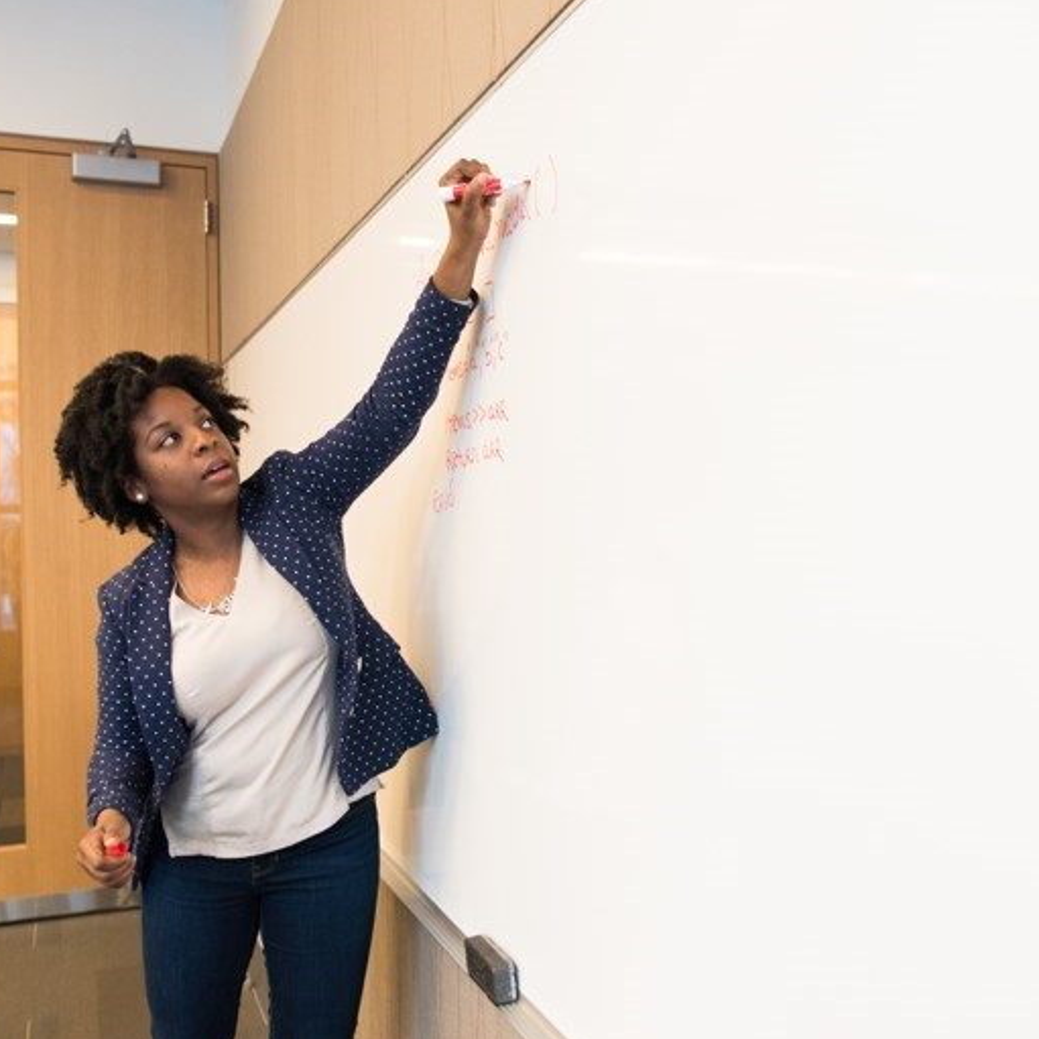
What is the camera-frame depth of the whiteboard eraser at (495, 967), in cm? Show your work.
Edge pixels: (465, 937), (518, 1001)
Physical size across the view ≈ 9.9 cm
Size in the image = √((518 - 465)² + (1001 - 937)²) = 83 px
Focal length ≈ 1070 px
Depth = focal length × physical size / size in the image = 1070 × 9.9 / 83 = 127.6 cm
